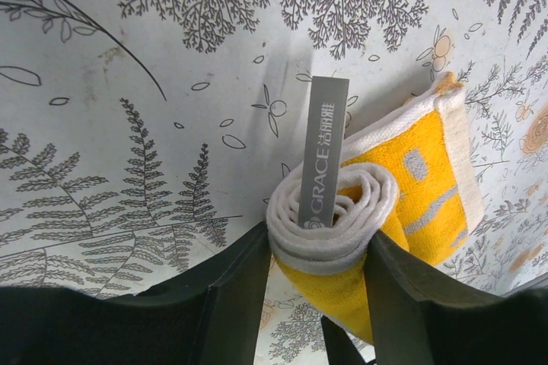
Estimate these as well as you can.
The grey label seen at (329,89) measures 1.4 cm across.
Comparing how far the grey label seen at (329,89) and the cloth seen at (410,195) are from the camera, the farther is the cloth.
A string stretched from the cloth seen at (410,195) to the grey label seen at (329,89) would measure 7.1 cm.
